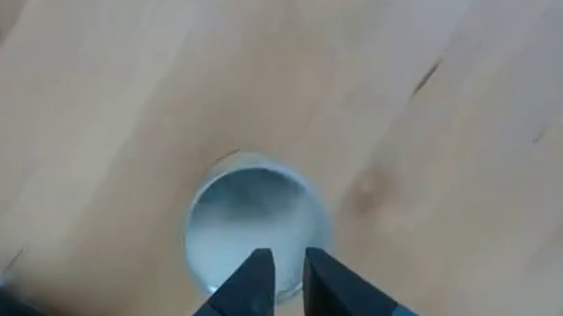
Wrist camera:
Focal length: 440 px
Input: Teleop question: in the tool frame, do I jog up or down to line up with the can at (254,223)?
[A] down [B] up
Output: [A]
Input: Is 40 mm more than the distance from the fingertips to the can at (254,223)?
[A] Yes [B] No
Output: [B]
